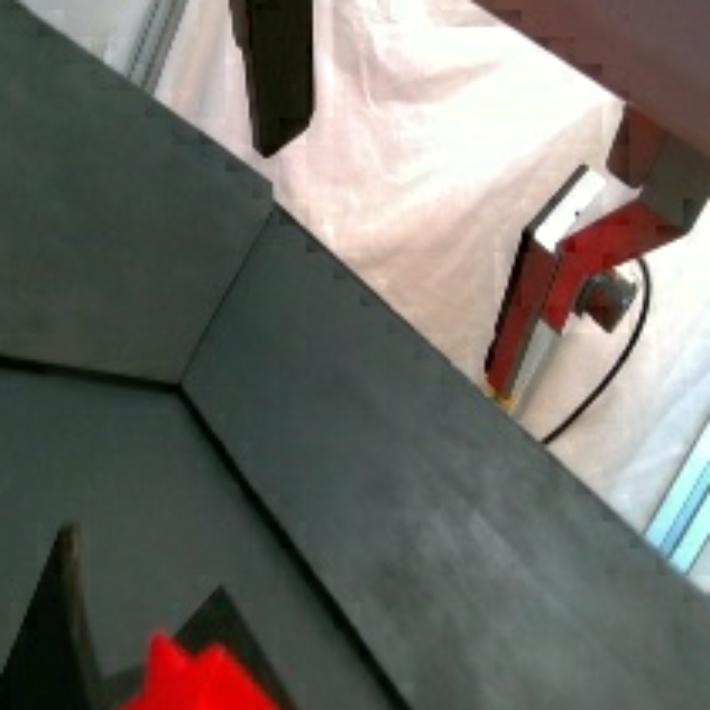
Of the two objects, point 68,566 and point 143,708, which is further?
point 68,566

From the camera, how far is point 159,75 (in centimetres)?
92.2

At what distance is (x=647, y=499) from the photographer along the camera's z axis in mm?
491

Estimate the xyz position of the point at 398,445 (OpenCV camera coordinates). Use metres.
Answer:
(0.037, 0.057, 0.448)

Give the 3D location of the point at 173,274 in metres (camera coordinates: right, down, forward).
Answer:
(-0.169, -0.056, 0.486)

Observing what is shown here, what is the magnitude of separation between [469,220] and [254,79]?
47.8 centimetres

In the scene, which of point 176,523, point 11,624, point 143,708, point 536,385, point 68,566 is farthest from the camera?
point 536,385

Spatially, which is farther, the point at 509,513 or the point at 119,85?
the point at 119,85

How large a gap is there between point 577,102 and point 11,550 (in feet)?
1.913

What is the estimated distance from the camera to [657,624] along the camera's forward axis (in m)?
0.374

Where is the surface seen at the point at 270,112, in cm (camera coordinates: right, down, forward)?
(-2.4, -5.2, 14.9)

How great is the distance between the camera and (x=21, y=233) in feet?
1.219

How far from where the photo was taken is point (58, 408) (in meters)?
0.364

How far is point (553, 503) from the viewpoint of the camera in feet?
1.386

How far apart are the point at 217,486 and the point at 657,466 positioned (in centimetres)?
39.7

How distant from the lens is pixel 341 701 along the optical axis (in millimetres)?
325

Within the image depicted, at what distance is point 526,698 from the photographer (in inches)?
13.67

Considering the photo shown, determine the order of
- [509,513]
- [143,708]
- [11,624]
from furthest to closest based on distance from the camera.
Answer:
1. [509,513]
2. [11,624]
3. [143,708]

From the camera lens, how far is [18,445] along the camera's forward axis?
31.3 centimetres

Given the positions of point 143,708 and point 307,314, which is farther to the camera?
point 307,314

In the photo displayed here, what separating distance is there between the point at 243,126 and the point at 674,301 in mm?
614

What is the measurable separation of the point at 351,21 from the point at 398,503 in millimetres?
519

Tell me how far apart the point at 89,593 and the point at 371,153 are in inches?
20.31
